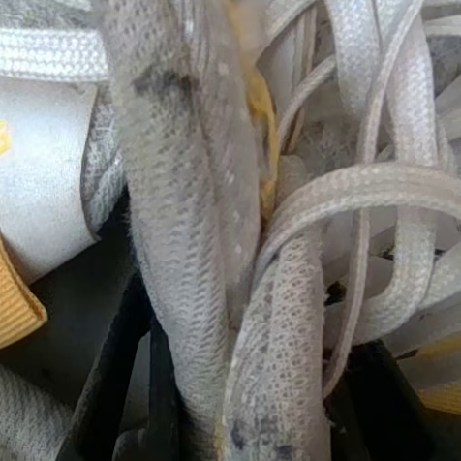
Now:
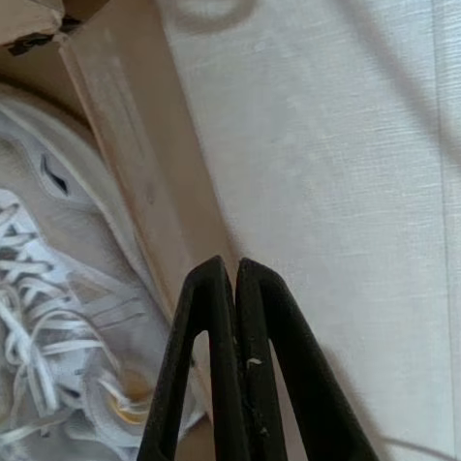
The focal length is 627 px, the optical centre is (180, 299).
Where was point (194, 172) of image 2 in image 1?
out of view
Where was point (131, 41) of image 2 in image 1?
out of view
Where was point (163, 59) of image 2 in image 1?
out of view
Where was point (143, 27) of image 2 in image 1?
out of view
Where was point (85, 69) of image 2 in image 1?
out of view
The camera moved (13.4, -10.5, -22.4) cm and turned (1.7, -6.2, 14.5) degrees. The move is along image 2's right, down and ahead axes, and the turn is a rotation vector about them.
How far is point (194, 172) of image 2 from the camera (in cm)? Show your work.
In image 1: out of view, so can't triangulate
Depth ≈ 36.3 cm
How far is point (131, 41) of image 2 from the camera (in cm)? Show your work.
In image 1: out of view, so can't triangulate
Depth ≈ 28.3 cm
